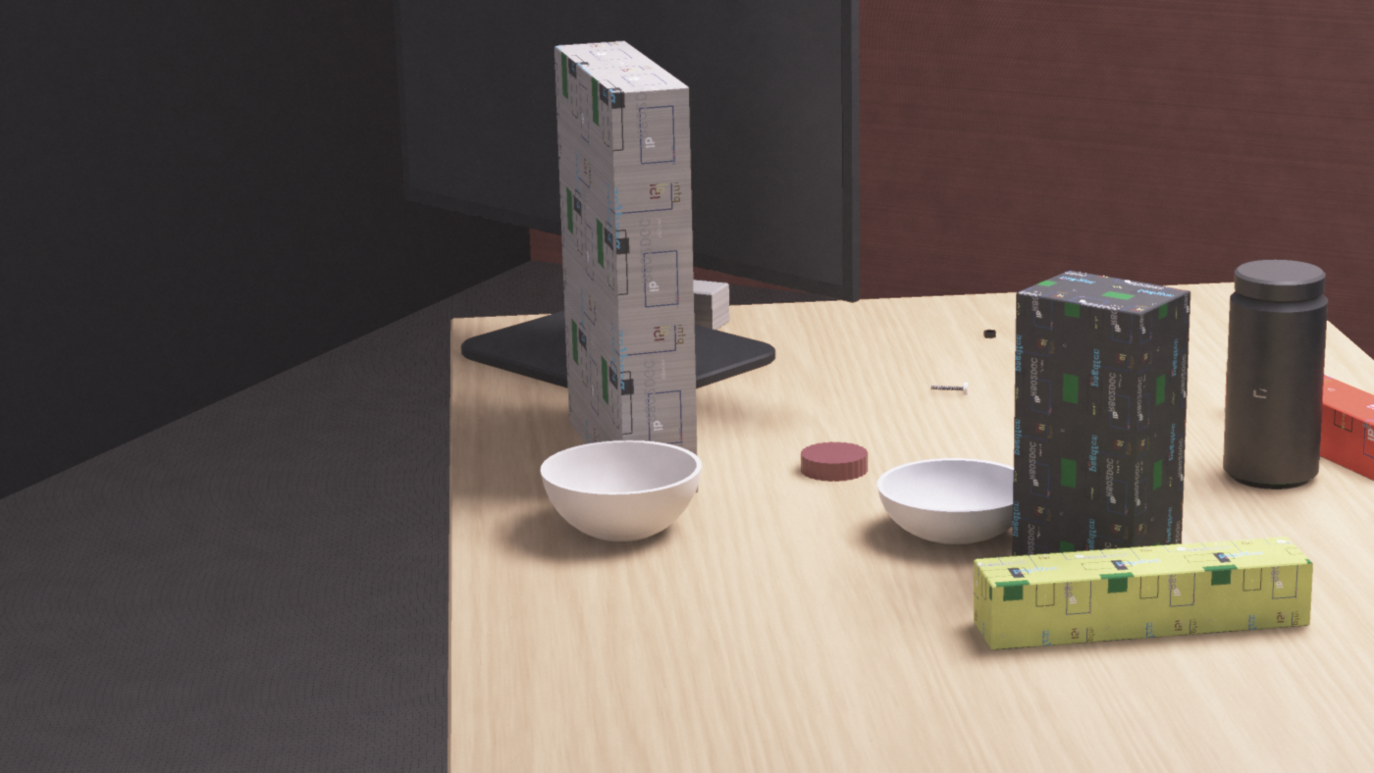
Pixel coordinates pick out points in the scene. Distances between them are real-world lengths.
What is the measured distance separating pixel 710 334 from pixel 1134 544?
0.597 meters

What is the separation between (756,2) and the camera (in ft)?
6.224

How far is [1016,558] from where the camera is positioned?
1.552 meters

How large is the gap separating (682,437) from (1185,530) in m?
0.342

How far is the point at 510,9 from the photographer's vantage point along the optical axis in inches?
82.23

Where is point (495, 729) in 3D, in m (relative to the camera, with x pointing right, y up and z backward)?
(-0.106, -0.189, -1.437)

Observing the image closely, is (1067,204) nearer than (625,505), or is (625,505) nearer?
(625,505)

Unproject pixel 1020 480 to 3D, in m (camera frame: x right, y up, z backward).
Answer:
(0.210, -0.059, -1.640)

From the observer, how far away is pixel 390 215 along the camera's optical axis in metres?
5.567

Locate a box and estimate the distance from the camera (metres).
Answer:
(1099,415), 1.590 metres

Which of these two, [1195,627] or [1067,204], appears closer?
[1195,627]

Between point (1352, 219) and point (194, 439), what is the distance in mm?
2290

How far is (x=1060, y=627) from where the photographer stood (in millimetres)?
1525

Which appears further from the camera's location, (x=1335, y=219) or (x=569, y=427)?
(x=1335, y=219)

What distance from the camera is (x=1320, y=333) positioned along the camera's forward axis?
1743 millimetres

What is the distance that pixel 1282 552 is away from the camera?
61.05 inches

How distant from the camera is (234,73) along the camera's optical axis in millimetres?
5039

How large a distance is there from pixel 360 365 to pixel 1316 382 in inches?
147.29
